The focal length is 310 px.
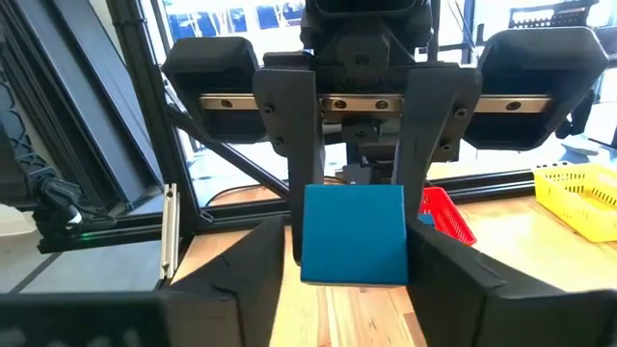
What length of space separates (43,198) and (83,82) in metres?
2.219

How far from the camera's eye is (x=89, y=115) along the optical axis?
7.366 ft

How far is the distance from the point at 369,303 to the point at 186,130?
0.368 meters

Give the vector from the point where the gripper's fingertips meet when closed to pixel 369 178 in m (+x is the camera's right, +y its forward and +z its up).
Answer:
(0.093, 0.475, 0.009)

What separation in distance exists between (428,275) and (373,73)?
94 millimetres

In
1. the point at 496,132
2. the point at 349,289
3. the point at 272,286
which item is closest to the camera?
the point at 272,286

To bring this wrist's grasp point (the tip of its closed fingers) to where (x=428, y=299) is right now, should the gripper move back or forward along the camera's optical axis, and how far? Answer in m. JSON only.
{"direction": "back", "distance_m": 0.028}

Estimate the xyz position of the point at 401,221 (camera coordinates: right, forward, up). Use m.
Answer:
(0.027, 0.097, -0.015)

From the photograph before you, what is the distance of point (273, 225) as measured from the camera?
9.6 cm

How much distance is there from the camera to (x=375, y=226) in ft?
0.318

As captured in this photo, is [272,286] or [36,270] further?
[36,270]

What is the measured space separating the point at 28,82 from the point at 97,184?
783 millimetres

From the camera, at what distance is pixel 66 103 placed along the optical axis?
2111 mm

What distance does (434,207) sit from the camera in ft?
1.692

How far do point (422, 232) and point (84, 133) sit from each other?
2.731 meters

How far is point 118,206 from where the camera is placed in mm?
2498

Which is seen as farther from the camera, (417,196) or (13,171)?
(13,171)

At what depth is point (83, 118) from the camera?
7.185ft

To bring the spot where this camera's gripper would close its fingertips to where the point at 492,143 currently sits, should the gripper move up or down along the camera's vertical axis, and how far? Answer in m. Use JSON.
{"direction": "up", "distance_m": 0.033}

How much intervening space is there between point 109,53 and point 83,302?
3049 millimetres

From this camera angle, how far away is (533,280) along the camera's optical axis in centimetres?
6.3

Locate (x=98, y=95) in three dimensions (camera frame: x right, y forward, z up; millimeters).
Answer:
(-1645, 2361, 594)

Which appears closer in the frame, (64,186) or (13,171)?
(13,171)

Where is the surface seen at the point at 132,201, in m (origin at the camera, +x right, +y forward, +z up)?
(-1.512, 2.582, -0.235)

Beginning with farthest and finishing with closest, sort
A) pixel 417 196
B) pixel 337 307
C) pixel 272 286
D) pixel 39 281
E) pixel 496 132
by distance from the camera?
1. pixel 39 281
2. pixel 337 307
3. pixel 496 132
4. pixel 417 196
5. pixel 272 286

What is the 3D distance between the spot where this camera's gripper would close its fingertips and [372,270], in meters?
0.021

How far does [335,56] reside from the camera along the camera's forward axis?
14.2cm
